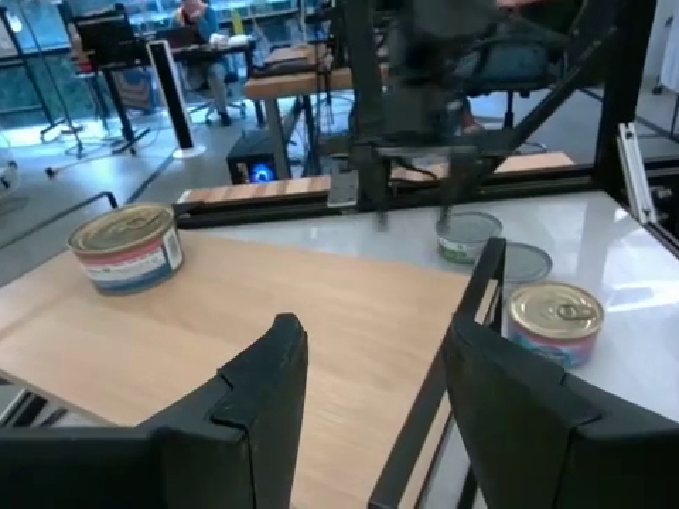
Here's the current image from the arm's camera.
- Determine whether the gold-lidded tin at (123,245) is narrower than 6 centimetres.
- no
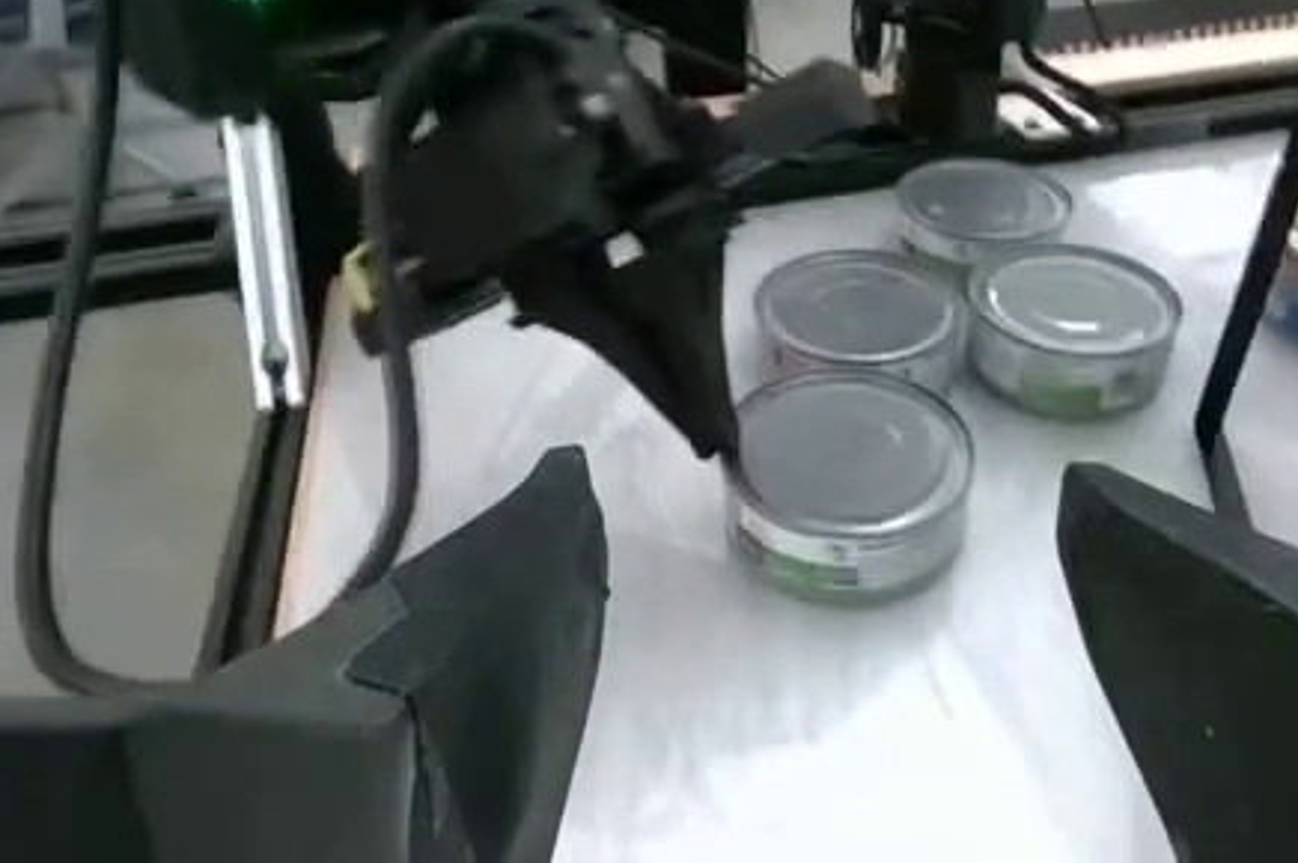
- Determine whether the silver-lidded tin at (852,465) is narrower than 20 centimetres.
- yes
